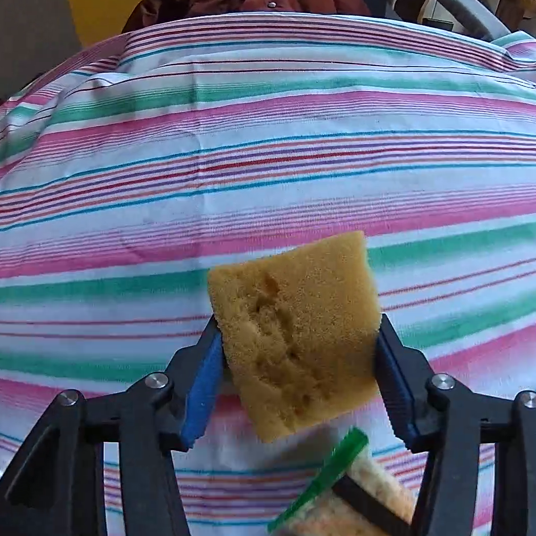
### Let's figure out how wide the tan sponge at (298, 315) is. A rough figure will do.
6 centimetres.

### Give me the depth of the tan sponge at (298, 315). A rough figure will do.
10 centimetres.

